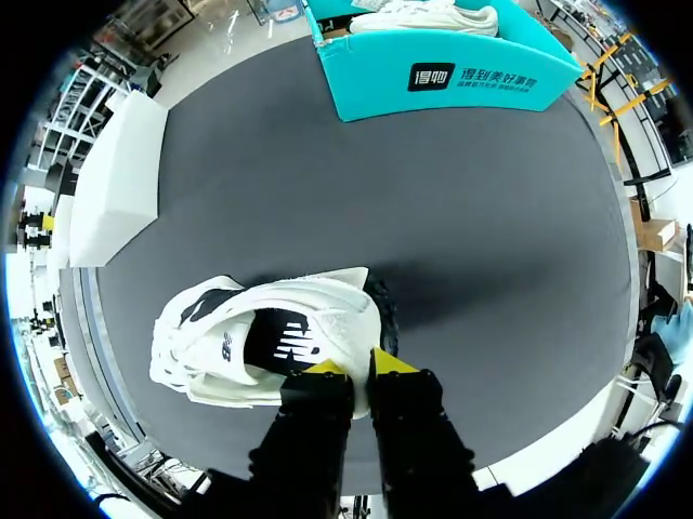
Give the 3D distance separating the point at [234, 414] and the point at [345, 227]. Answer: 38.9 centimeters
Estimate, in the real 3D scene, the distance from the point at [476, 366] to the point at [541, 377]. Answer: 16.0 centimeters
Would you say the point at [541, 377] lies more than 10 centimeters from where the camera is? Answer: Yep
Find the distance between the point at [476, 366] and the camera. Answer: 27.8 centimeters
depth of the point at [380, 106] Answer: 25.6 centimeters
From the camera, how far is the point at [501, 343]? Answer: 27.6 centimeters
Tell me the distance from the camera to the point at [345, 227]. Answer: 28.5 centimeters
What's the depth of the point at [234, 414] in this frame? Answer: 30.3 centimeters
